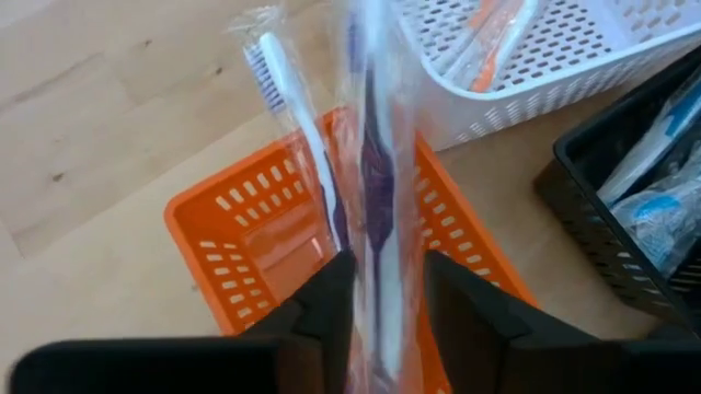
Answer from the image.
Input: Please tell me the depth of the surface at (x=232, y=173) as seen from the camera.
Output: 15.1 centimetres.
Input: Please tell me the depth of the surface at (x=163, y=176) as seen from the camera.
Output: 20.5 centimetres.
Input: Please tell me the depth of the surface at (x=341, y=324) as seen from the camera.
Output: 7.6 centimetres.
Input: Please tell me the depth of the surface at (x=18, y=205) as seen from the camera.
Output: 19.7 centimetres.
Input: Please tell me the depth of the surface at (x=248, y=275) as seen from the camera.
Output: 18.3 centimetres.
